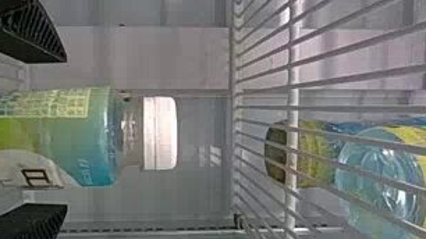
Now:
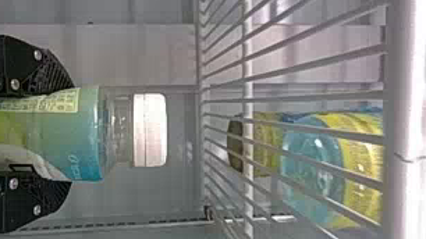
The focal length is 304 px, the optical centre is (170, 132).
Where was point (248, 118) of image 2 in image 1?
[293, 127]
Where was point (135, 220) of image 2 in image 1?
[162, 226]
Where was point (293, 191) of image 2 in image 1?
[352, 207]
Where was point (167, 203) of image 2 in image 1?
[194, 210]
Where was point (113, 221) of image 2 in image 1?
[139, 226]
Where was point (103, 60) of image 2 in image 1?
[134, 62]
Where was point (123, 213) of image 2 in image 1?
[149, 218]
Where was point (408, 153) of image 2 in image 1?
out of view
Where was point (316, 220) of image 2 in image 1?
out of view
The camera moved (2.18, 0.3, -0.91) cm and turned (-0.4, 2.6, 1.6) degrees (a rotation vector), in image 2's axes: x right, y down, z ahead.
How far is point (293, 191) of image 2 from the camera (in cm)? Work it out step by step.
Same point in image 1: (352, 207)
Lens distortion: small
With the camera's turn undone = (352, 207) rotated by (0.4, -2.6, -1.6) degrees = (335, 198)
Disparity in x = 335 - 293 = 42 px
Pixels from centre = 335 - 170 = 165 px
Depth = (focal length * move right - pixels from centre * move ahead) / disparity = (304 * 2.18 - 165 * (-0.91)) / 42 = (662.72 - (-150.15)) / 42 = 812.87 / 42 = 19.4 cm
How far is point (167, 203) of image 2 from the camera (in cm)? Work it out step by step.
Same point in image 1: (194, 210)
Lens distortion: small
With the camera's turn undone = (194, 210) rotated by (0.4, -2.6, -1.6) degrees = (182, 207)
Disparity in x = 182 - 167 = 15 px
Pixels from centre = 182 - 170 = 12 px
Depth = (focal length * move right - pixels from centre * move ahead) / disparity = (304 * 2.18 - 12 * (-0.91)) / 15 = (662.72 - (-10.92)) / 15 = 673.64 / 15 = 44.9 cm
